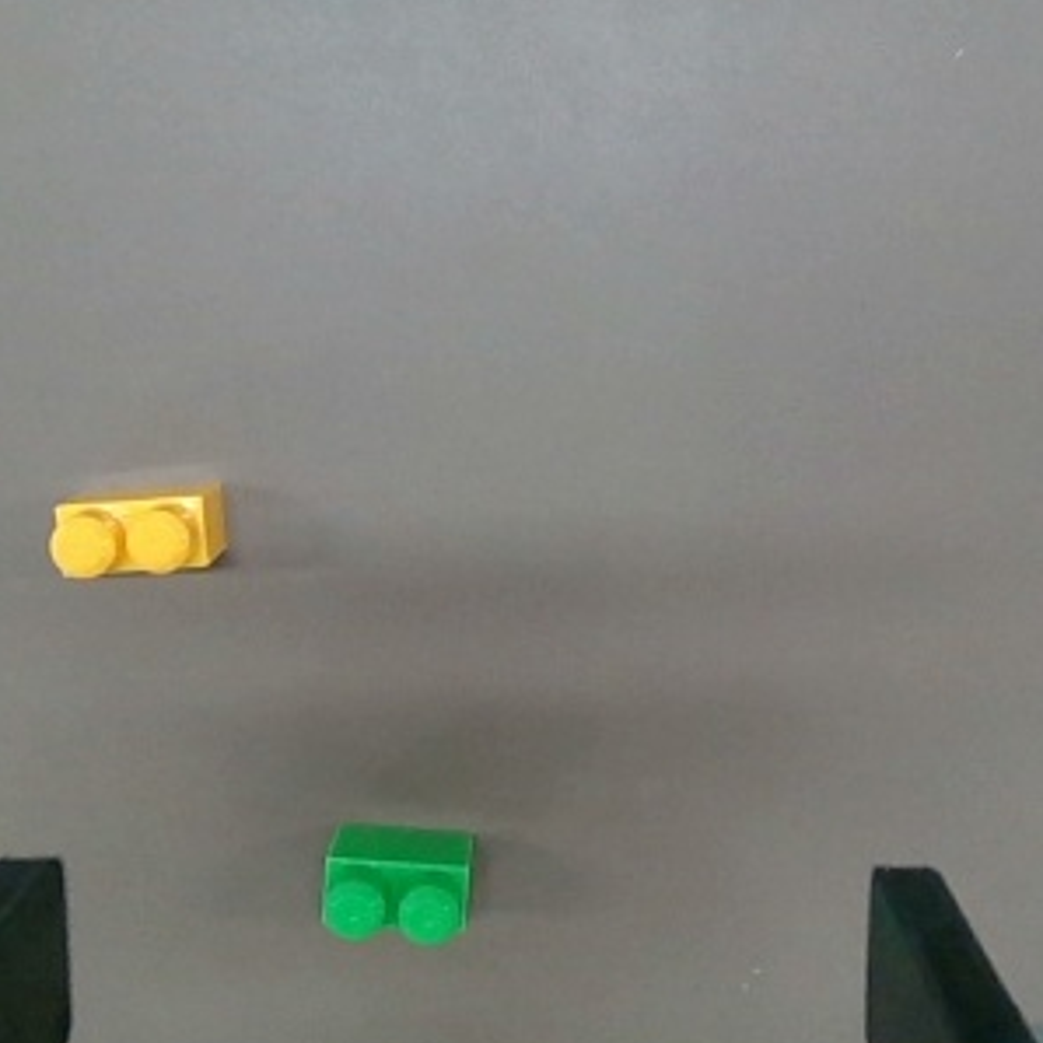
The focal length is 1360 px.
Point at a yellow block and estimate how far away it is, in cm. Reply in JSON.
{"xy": [124, 533], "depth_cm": 56.3}
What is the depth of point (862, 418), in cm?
61.4
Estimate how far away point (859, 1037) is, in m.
0.65
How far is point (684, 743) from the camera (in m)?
0.63
